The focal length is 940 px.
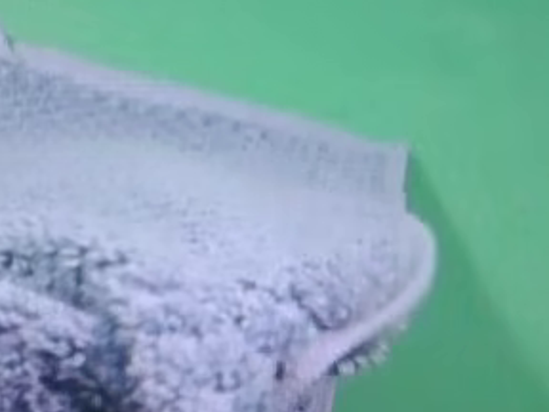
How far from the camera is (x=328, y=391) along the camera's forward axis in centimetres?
35.6

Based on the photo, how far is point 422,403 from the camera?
0.359 metres

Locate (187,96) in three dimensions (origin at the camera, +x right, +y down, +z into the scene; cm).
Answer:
(-3.6, -4.6, 39.5)

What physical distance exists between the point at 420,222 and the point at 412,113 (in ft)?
0.163

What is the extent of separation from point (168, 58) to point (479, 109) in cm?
13.2

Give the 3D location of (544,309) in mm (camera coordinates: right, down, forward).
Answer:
(104, 41, 379)

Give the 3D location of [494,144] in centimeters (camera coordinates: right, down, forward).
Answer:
(9.0, -2.5, 40.4)

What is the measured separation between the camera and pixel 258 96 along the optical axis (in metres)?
0.400

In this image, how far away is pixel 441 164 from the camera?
0.397m

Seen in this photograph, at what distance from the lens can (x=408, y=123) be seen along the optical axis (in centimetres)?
40.3

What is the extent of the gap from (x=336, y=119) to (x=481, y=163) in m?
0.061

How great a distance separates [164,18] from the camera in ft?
1.341

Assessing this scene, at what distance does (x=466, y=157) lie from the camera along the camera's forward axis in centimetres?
40.0

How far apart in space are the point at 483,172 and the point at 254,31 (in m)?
0.113

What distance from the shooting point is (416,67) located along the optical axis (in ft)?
1.357

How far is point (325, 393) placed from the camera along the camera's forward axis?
35.6 cm
